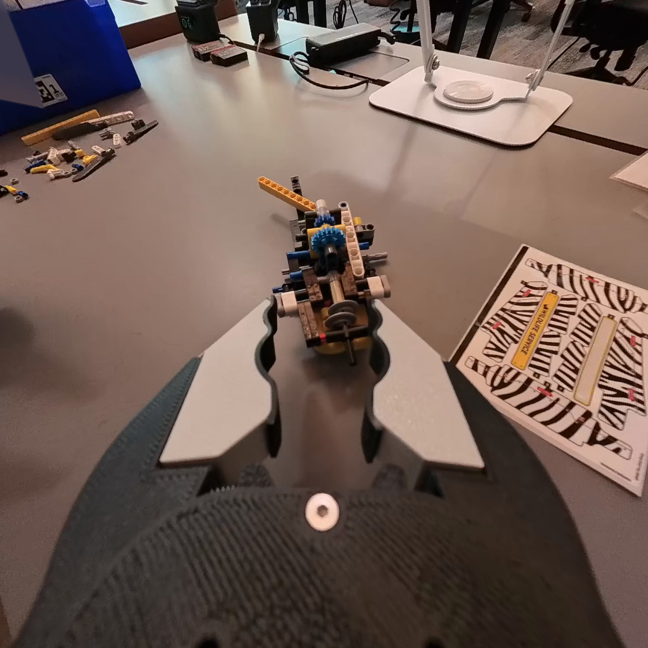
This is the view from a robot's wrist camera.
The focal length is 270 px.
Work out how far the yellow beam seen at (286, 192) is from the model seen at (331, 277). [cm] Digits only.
11.9
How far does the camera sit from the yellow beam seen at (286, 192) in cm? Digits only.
24.2
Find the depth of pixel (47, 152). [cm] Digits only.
34.9
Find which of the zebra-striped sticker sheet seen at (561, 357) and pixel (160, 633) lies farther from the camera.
zebra-striped sticker sheet seen at (561, 357)
